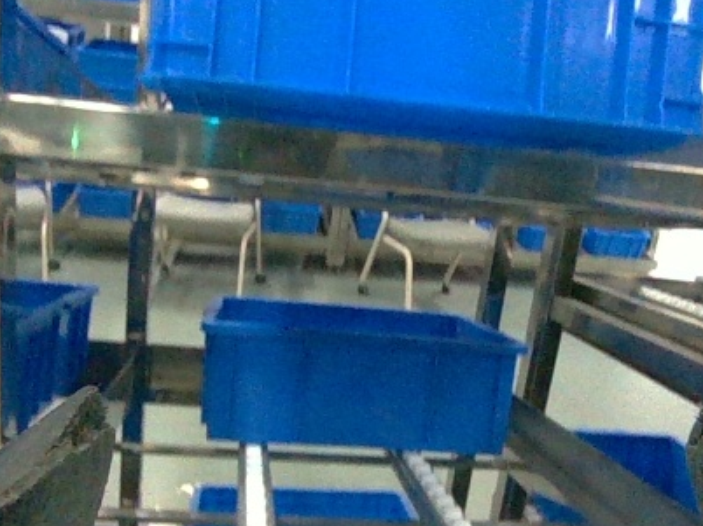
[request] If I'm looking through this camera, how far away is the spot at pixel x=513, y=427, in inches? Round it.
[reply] 45 in
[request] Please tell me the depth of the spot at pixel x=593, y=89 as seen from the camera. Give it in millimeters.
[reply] 508 mm
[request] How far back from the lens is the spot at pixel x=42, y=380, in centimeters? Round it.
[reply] 98 cm
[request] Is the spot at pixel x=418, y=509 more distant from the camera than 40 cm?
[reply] yep
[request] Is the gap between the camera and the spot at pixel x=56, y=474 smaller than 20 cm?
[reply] yep
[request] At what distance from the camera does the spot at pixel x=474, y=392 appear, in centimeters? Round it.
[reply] 104 cm
